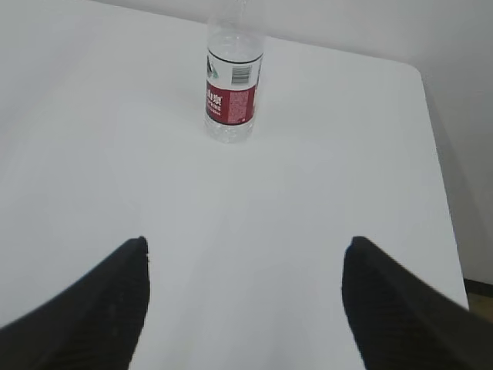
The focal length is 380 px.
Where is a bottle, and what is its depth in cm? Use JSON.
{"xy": [236, 34], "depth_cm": 38.3}
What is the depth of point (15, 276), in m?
0.35
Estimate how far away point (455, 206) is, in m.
0.93
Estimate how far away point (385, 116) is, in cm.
57.3
